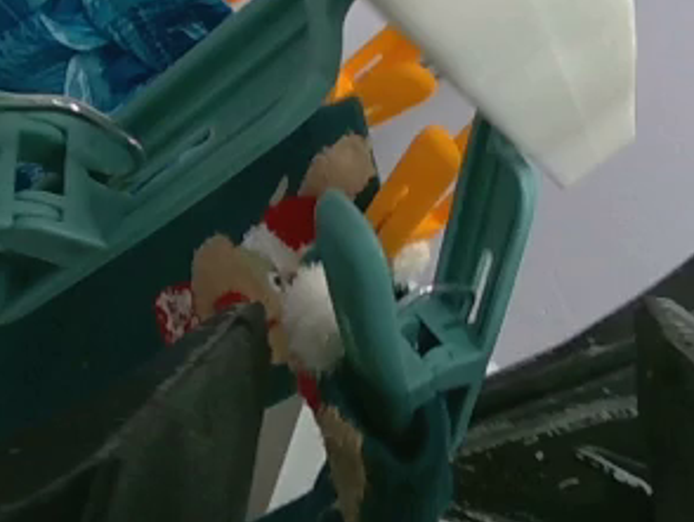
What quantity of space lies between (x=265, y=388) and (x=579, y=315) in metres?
0.819

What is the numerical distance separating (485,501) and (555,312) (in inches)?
31.30

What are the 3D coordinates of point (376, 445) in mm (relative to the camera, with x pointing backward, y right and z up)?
(-152, 5, -30)

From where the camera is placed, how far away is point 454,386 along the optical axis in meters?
0.156

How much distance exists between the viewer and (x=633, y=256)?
906 mm

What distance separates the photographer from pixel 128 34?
0.294 m

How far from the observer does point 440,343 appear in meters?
0.156

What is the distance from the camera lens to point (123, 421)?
9.8 cm

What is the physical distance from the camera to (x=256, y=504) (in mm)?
687

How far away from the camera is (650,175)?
907 millimetres

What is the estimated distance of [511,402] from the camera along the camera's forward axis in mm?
181

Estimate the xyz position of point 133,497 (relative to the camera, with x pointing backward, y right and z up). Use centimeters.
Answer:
(-9.4, -2.1, -2.3)

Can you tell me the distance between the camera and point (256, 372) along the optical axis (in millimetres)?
144

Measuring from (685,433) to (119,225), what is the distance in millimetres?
93

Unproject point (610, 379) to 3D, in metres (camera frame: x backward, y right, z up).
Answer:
(-0.183, 0.053, -0.024)
